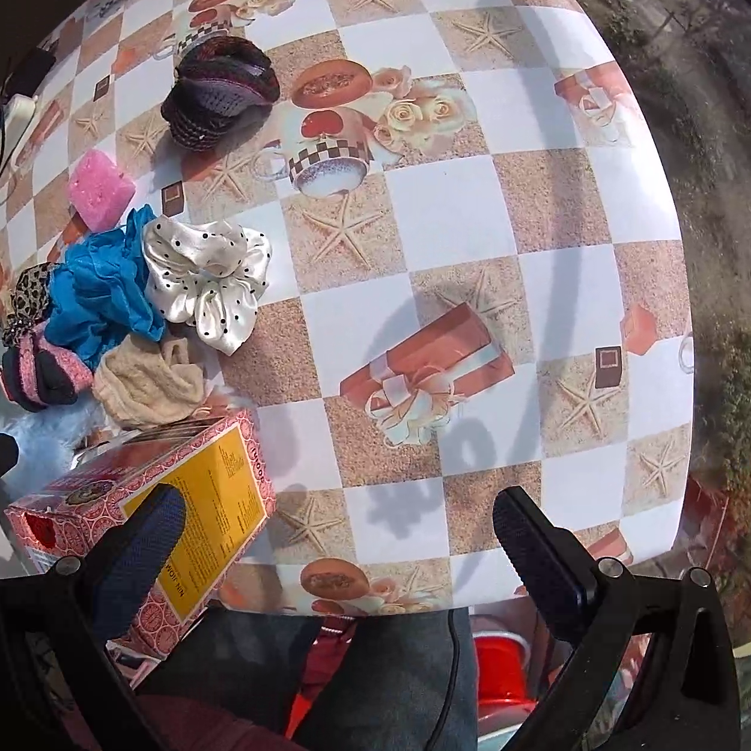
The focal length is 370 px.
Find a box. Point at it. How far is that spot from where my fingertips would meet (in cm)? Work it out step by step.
Where the fingertips would meet: pixel (340, 482), depth ≈ 12.9 cm
Box: pixel (408, 389), depth ≈ 21.9 cm
Ahead = object depth - fingertip depth = 21.9 - 12.9 = 9.0 cm
Right of the fingertips ≈ 4.2 cm
Down from the fingertips ≈ -3.1 cm
Distance = √(ahead² + right² + down²) = √(9.0² + 4.2² + (-3.1)²) = 10.4 cm
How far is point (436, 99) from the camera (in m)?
0.17
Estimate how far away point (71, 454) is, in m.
0.22
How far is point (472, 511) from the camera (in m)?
0.23
